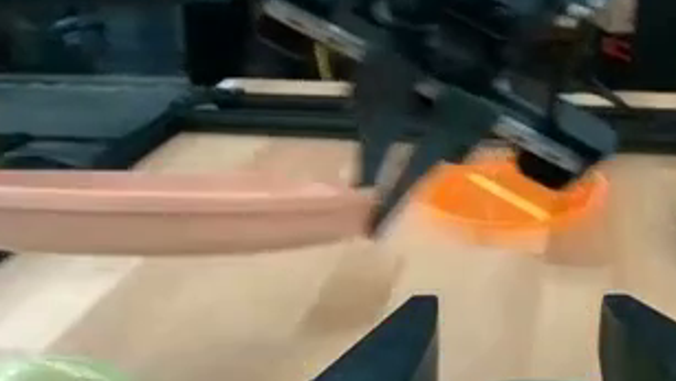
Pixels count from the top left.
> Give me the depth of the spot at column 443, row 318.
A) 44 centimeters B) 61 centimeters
A) 44 centimeters
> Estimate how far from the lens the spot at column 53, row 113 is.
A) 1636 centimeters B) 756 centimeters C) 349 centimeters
C) 349 centimeters
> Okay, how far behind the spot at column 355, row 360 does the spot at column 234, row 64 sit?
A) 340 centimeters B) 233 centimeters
B) 233 centimeters
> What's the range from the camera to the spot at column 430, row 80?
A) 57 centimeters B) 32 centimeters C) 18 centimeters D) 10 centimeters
B) 32 centimeters
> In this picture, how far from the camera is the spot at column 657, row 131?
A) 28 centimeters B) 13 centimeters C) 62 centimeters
C) 62 centimeters
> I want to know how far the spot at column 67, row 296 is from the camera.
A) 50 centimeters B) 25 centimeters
A) 50 centimeters
